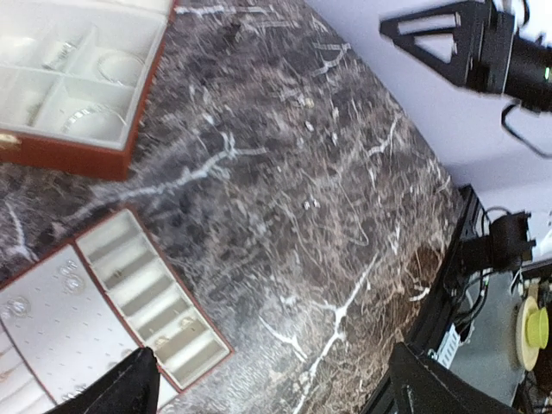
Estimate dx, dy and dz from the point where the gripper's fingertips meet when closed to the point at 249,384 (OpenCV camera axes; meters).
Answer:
(-0.021, 0.113, 0.155)

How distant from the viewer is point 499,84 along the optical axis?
0.152m

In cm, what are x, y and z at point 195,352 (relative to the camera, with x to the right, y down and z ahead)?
(-6.0, 11.8, 21.9)

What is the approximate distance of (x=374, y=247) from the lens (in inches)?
14.63

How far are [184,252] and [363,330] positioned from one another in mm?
226

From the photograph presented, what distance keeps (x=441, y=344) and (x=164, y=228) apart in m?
0.429

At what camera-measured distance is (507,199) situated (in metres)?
0.534

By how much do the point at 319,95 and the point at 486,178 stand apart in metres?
0.449

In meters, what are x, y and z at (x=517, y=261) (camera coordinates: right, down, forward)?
(0.380, 0.082, 0.338)

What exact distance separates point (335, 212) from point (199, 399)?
10.23 inches

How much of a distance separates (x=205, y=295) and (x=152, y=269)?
0.058m

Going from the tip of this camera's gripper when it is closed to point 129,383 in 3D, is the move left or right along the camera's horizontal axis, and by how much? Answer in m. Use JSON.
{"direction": "left", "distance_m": 0.044}

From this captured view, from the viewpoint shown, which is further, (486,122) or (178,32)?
(486,122)

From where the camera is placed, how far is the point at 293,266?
0.310m

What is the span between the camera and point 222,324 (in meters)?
0.258

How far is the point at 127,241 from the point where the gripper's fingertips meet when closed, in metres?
0.181

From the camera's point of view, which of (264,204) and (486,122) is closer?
(264,204)

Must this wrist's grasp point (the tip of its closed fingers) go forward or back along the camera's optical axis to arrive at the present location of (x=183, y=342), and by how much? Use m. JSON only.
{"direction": "forward", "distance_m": 0.125}

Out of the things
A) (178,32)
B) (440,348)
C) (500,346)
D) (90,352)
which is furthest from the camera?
(500,346)

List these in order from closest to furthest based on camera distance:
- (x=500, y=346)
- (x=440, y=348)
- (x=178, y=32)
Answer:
(x=178, y=32) < (x=440, y=348) < (x=500, y=346)

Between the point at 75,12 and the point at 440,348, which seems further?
the point at 440,348

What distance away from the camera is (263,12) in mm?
445

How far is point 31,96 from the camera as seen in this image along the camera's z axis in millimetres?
227

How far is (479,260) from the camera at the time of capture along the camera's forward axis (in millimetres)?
407

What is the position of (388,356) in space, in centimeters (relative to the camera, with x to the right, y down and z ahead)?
(15.3, 19.0, 32.6)

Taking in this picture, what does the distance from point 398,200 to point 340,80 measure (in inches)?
8.76

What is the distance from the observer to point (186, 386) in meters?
0.204
